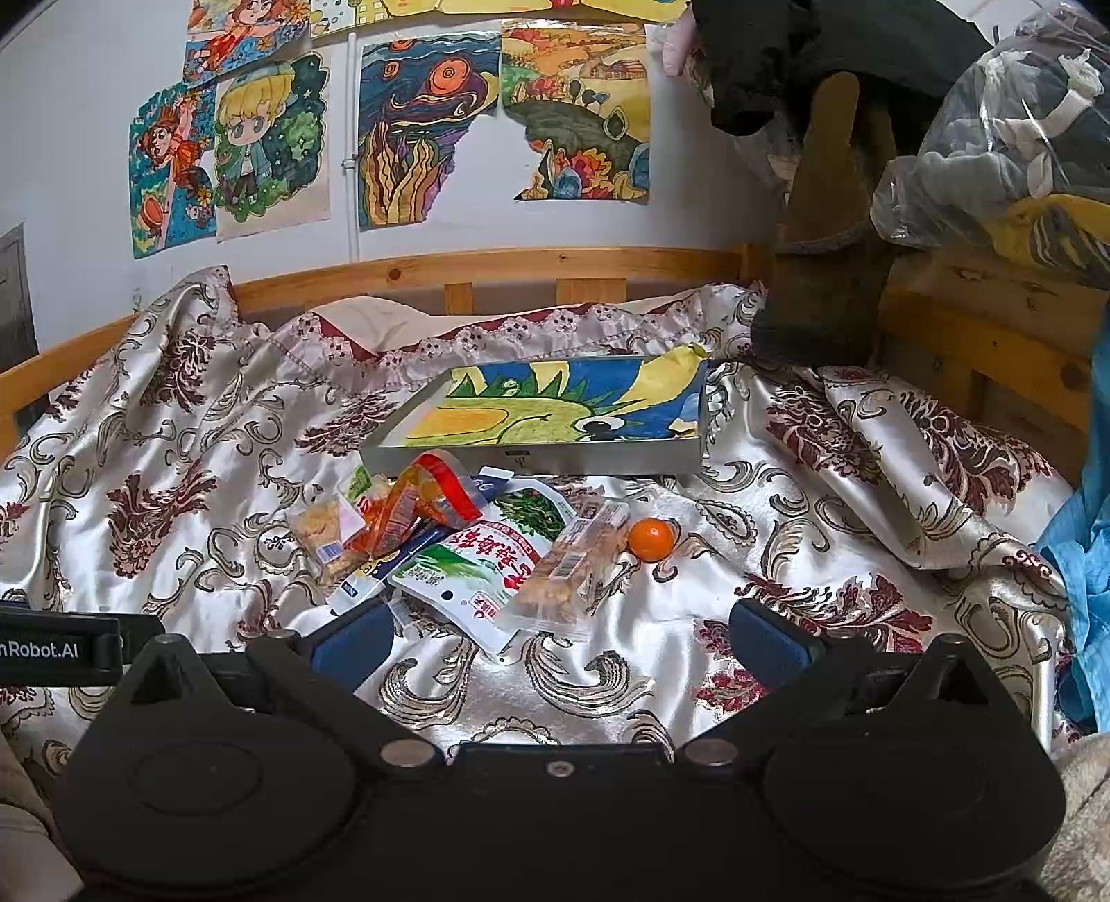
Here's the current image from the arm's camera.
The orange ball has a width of 3.4 cm.
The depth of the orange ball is 38.7 cm.
